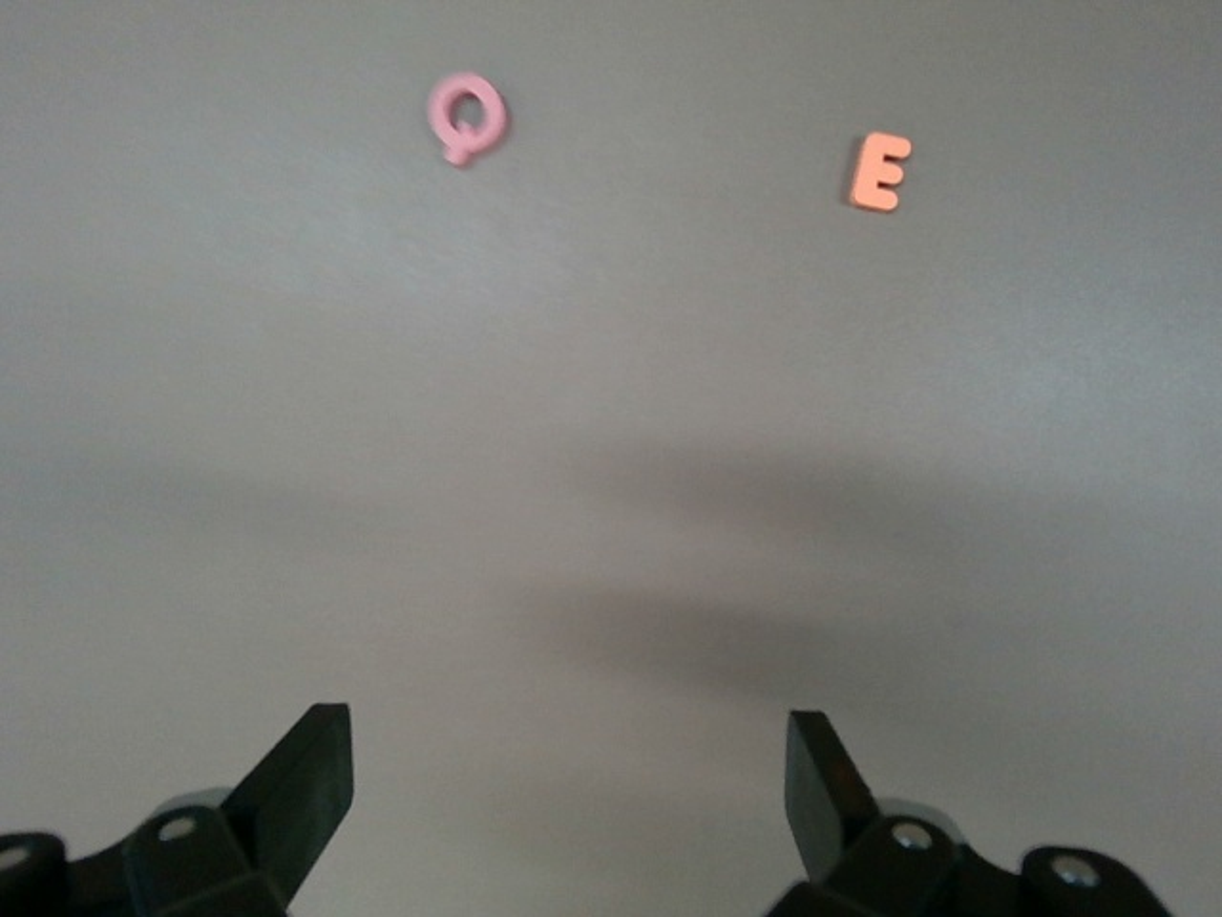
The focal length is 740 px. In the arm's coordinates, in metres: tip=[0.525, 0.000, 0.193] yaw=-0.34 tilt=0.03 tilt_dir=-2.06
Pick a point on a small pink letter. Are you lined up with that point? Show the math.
Small pink letter: at (464, 142)
Where the gripper would land: (598, 543)
Gap right in the image: about -0.057 m
Gap up in the image: about 0.189 m
Image right, in the arm's axes = (cos(yaw), sin(yaw)) = (cos(-0.34), sin(-0.34)) = (0.943, -0.333)
Image up, in the arm's axes = (-sin(yaw), cos(yaw)) = (0.333, 0.943)
Move = gap right * image right + gap up * image up = -0.057 * (0.943, -0.333) + 0.189 * (0.333, 0.943) = (0.009, 0.197) m
Goal = tip + move = (0.525, 0.000) + (0.009, 0.197) = (0.534, 0.197) m
Distance to move = sqrt(0.009^2 + 0.197^2) = 0.197 m
Lined up (within 0.02 m)? 0.197 >= 0.02, so no
